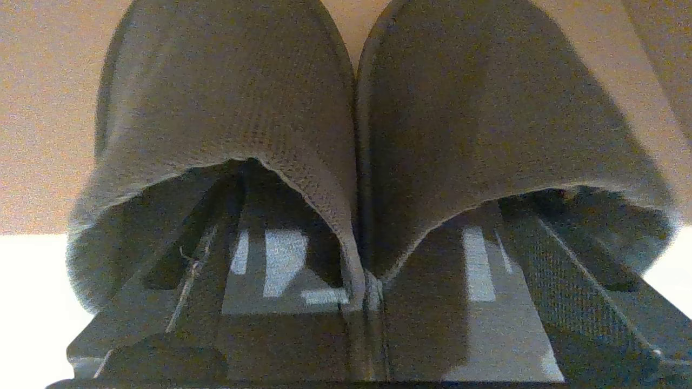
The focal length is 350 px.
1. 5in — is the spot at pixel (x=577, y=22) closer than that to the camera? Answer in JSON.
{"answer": false}
